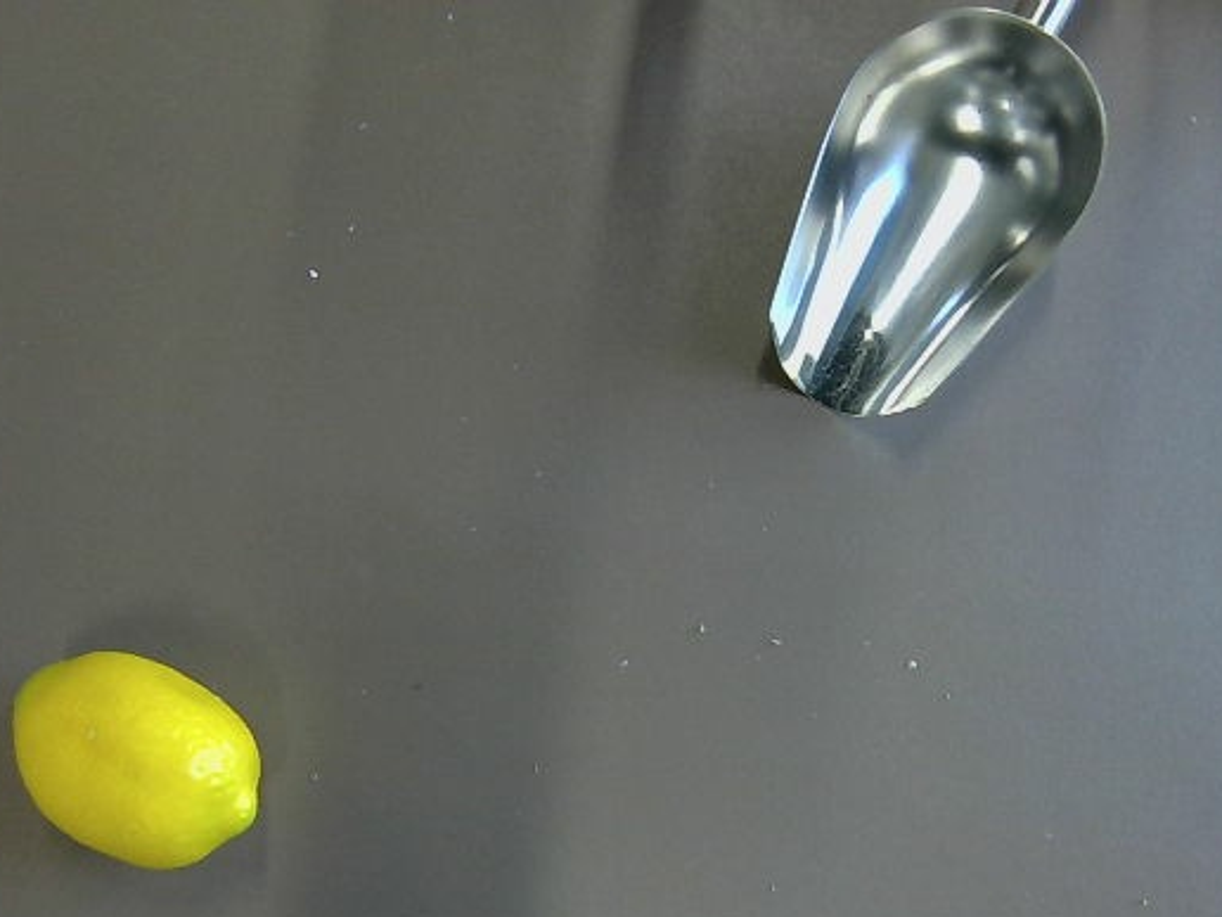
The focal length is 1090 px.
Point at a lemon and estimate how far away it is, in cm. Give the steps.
Location: (133, 757)
Edges: (14, 708), (254, 810)
Size in the image = √((254 − 14)² + (810 − 708)²) = 261 px
Physical size ≈ 8.6 cm
Distance = focal length × physical size / size in the image = 1090 × 8.6 / 261 = 35.9 cm
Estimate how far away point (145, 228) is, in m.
0.425
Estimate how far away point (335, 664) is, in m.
0.408
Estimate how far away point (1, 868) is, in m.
0.406
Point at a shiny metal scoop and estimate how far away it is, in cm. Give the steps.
Location: (955, 176)
Edges: (824, 141), (1051, 254)
Size in the image = √((1051 − 824)² + (254 − 141)²) = 254 px
Physical size ≈ 9.1 cm
Distance = focal length × physical size / size in the image = 1090 × 9.1 / 254 = 39.1 cm
